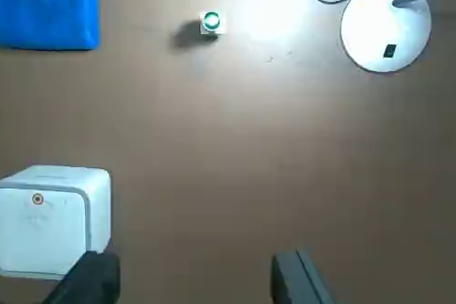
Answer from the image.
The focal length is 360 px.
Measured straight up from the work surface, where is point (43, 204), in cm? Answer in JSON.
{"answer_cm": 12}
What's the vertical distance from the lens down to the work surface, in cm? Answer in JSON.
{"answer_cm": 59}
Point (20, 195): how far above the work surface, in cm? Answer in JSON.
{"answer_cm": 12}
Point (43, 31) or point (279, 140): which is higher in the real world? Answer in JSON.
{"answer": "point (43, 31)"}
